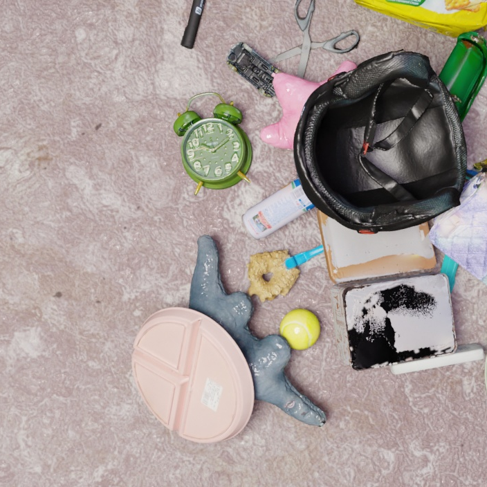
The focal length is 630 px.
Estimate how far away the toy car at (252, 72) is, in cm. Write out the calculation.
Edges: (227, 56), (275, 94)
Physical span ≈ 10.0 cm
Apparent span = sqrt((275 - 227)^2 + (94 - 56)^2) = 61 px
Distance from the camera = focal length * physical span / apparent span = 630 * 10.0 / 61 = 103.3 cm
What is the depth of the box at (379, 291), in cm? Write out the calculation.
Edges: (330, 216), (354, 369)
Physical span ≈ 24.1 cm
Apparent span = sqrt((354 - 330)^2 + (369 - 216)^2) = 155 px
Distance from the camera = focal length * physical span / apparent span = 630 * 24.1 / 155 = 98.0 cm
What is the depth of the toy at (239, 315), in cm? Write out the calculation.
Edges: (197, 244), (325, 422)
Physical span ≈ 34.7 cm
Apparent span = sqrt((325 - 197)^2 + (422 - 244)^2) = 219 px
Distance from the camera = focal length * physical span / apparent span = 630 * 34.7 / 219 = 99.8 cm
